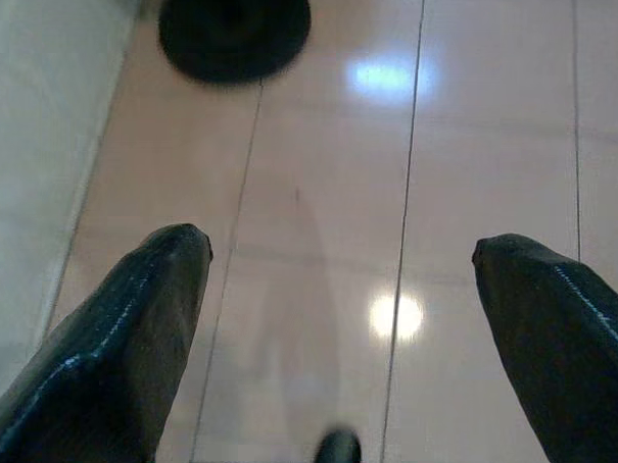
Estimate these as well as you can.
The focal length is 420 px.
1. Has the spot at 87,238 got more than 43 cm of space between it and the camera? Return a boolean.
true
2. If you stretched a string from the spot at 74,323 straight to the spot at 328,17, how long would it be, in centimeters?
I'd say 89.9 cm.
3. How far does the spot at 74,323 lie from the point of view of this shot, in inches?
The camera is 2.4 in from the spot at 74,323.
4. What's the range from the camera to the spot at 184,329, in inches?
About 3.3 in.
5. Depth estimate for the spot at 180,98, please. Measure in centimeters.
Around 81.1 cm.
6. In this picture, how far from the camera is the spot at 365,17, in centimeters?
It's roughly 83.2 cm from the lens.
